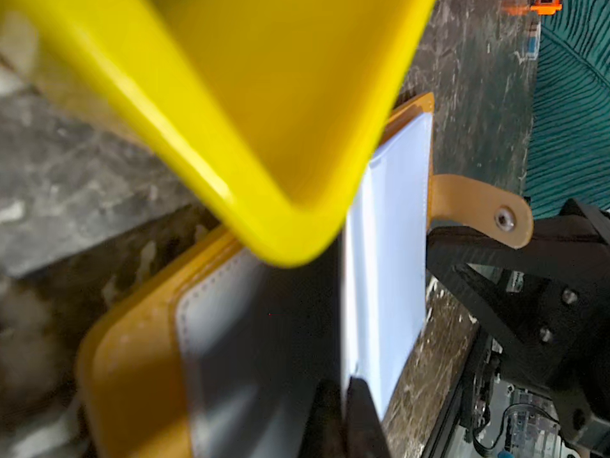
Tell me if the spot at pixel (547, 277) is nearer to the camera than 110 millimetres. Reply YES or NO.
NO
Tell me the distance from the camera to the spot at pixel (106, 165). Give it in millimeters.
69 millimetres.
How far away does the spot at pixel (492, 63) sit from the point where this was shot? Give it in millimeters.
Close to 289 millimetres.
